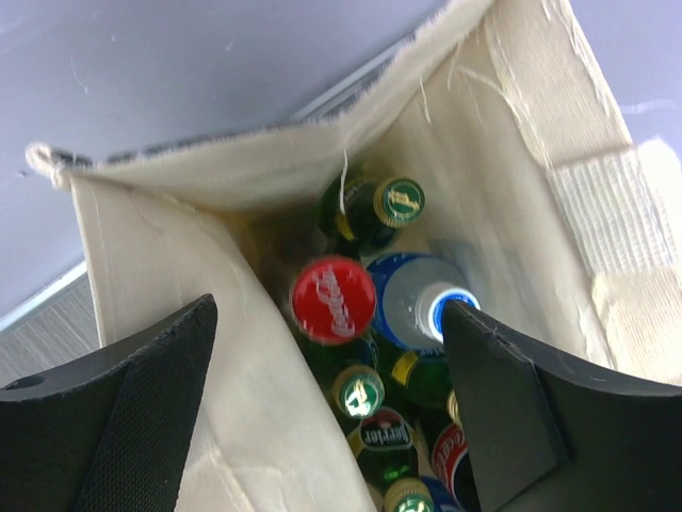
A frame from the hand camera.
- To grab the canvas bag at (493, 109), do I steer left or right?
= right
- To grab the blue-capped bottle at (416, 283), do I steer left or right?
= right
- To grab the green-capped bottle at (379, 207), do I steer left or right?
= right
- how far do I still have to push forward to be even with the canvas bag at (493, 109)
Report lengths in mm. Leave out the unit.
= 60
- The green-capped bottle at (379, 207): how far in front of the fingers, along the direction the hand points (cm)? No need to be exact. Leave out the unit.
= 9
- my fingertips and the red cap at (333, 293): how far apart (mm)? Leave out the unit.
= 17
